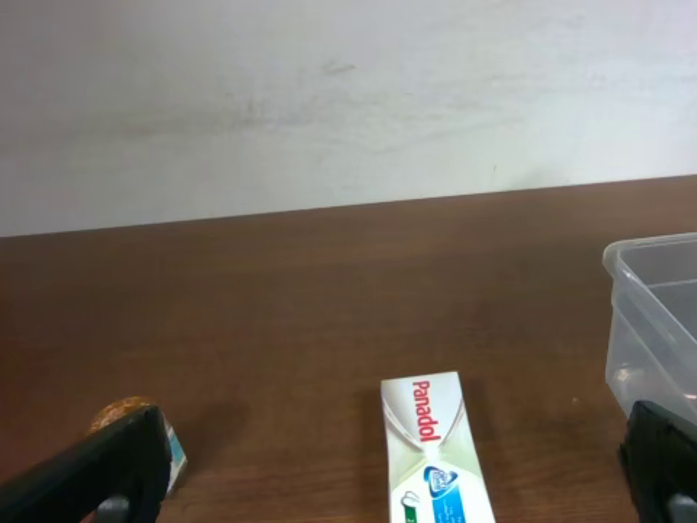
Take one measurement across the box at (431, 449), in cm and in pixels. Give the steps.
Physical size: about 4.6 cm
Endpoints: (388, 453), (473, 447)
Size in the image = sqrt((473 - 388)^2 + (453 - 447)^2) = 85 px
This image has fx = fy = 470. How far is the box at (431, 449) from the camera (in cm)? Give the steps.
Distance = focal length * physical size / size in the image = 470 * 4.6 / 85 = 25.4 cm
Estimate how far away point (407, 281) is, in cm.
45.1
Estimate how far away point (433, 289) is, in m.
0.436
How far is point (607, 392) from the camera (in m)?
0.316
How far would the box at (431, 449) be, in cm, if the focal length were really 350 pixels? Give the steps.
Distance = focal length * physical size / size in the image = 350 * 4.6 / 85 = 18.9 cm
